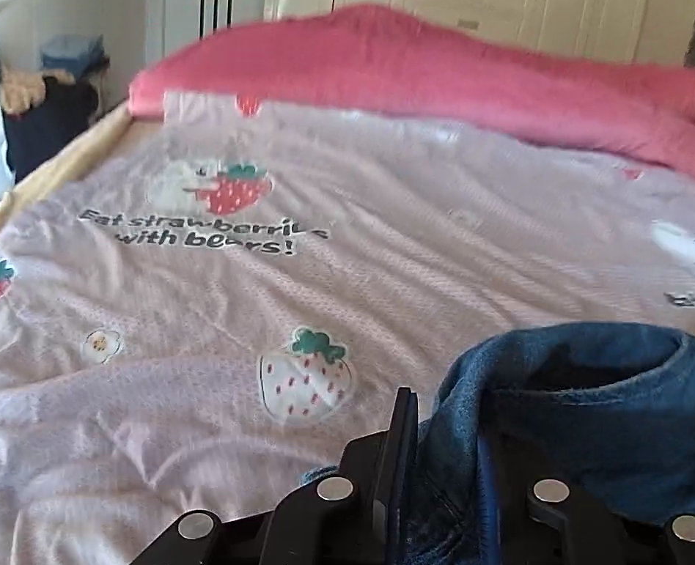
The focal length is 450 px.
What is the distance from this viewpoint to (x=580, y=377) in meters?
0.123

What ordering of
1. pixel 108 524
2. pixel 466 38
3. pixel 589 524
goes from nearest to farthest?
pixel 589 524 → pixel 108 524 → pixel 466 38

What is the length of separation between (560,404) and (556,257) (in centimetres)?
32.1

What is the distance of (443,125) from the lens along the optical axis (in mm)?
645

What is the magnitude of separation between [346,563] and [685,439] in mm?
125

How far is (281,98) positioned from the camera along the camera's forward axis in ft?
2.170

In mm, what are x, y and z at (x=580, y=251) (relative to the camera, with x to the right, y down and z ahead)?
(236, -33, 415)

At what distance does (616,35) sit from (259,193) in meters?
2.937

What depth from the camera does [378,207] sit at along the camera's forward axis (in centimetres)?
45.4

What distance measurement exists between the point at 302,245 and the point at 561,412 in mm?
305

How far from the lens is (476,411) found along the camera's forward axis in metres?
0.110

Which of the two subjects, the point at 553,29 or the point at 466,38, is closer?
the point at 466,38

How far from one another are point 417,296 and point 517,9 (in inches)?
105.13

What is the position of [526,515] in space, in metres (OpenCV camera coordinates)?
(0.030, 0.042, 0.069)

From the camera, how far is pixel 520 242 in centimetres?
42.2

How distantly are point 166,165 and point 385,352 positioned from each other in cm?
40.6

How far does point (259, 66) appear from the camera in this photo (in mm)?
711

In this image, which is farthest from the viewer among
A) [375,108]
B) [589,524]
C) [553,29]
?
[553,29]

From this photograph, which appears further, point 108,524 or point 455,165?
point 455,165

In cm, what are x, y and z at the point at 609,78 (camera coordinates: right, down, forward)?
(70.3, -59.1, 101.4)

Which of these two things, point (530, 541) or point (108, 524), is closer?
point (530, 541)

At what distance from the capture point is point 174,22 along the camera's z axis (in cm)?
272.4

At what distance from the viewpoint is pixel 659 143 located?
2.104ft
